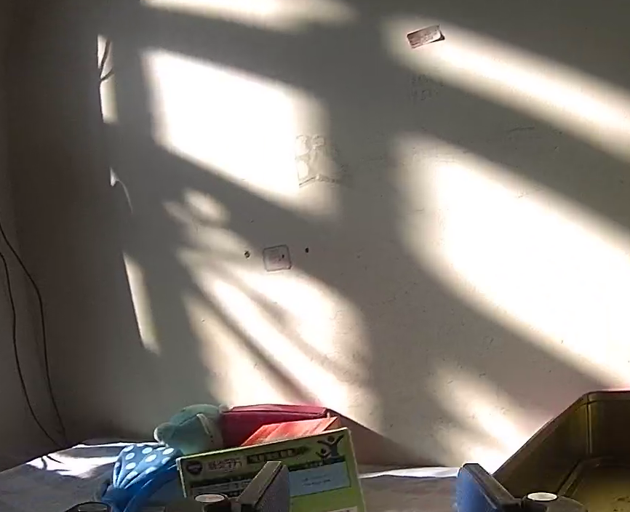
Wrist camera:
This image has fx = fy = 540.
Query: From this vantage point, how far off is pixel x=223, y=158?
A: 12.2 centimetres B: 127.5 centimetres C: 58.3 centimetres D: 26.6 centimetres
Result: C: 58.3 centimetres
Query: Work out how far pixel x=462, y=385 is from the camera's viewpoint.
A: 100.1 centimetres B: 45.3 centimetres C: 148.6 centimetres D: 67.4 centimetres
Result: B: 45.3 centimetres
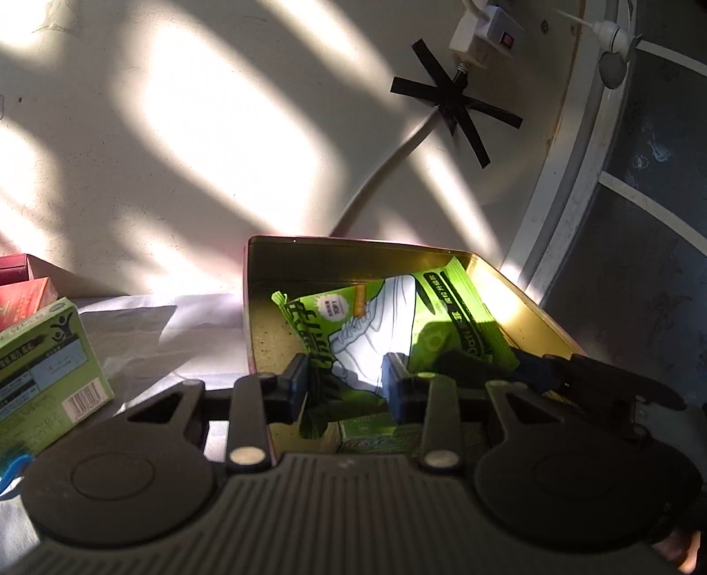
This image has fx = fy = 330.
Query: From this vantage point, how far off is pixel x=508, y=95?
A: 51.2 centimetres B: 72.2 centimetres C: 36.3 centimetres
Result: C: 36.3 centimetres
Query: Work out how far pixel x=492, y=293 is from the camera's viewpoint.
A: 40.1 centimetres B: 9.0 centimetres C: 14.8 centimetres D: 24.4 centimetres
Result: A: 40.1 centimetres
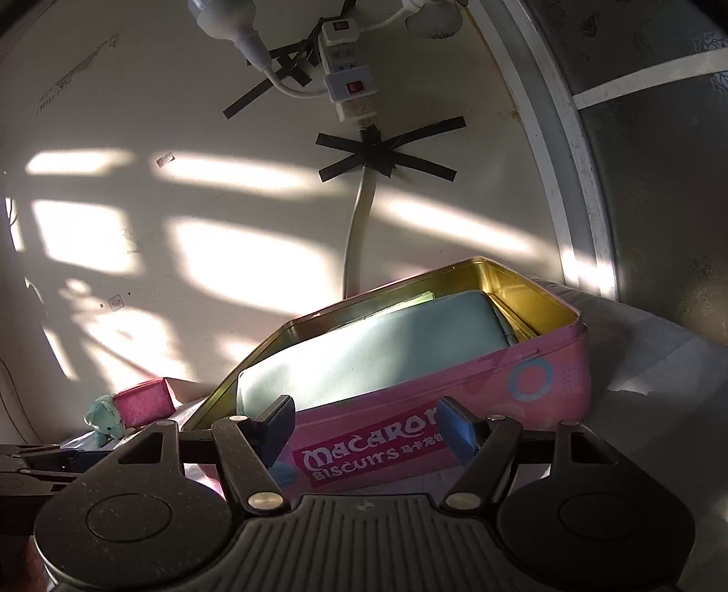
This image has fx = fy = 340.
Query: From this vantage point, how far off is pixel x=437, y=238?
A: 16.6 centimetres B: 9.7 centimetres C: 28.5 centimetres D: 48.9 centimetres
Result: D: 48.9 centimetres
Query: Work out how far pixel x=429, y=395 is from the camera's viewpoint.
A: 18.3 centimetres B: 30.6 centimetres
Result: A: 18.3 centimetres
